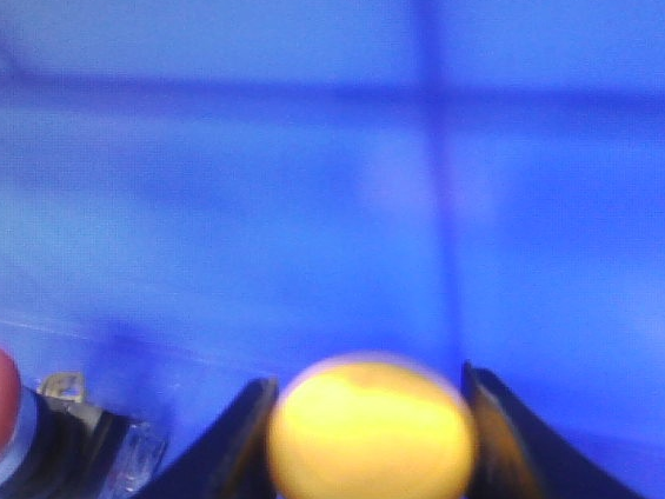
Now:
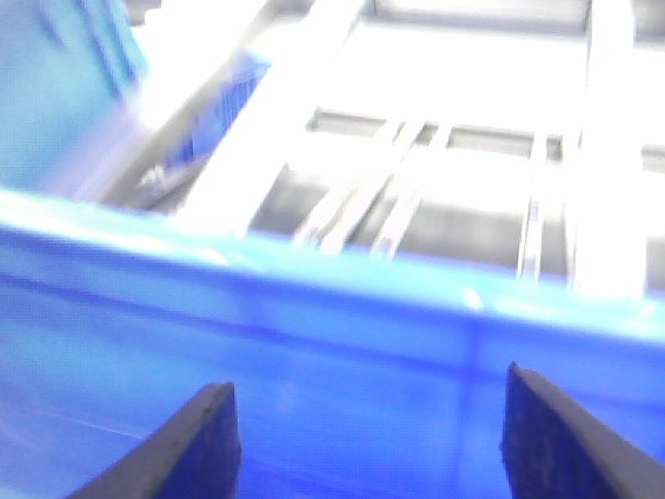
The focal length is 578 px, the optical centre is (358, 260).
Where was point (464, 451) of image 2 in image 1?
[460, 277]
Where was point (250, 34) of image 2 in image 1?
out of view
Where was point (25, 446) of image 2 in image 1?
out of view
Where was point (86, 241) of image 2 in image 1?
out of view
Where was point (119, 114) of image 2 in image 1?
out of view
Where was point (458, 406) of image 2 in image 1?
[428, 173]
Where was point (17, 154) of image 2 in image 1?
out of view
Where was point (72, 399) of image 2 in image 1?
out of view
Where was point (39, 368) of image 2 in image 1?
out of view
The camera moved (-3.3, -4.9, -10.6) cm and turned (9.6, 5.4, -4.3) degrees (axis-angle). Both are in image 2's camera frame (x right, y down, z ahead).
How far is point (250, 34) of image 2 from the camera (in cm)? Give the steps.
Match in image 1: out of view, so can't triangulate
Estimated depth ≈ 63.3 cm
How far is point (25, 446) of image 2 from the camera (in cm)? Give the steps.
Match in image 1: out of view, so can't triangulate
Estimated depth ≈ 31.6 cm
